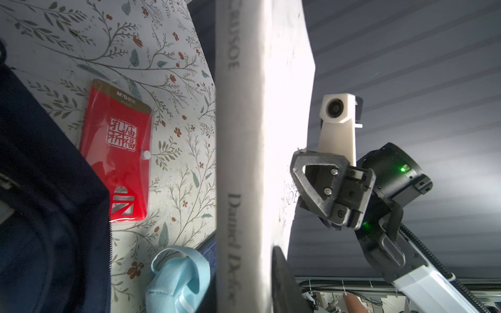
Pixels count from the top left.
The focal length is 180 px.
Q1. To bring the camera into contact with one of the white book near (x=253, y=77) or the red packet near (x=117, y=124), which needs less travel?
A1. The white book

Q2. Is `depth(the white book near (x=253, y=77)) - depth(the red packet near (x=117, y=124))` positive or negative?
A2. Negative

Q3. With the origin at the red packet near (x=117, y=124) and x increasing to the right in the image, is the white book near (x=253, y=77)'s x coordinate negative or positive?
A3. Positive

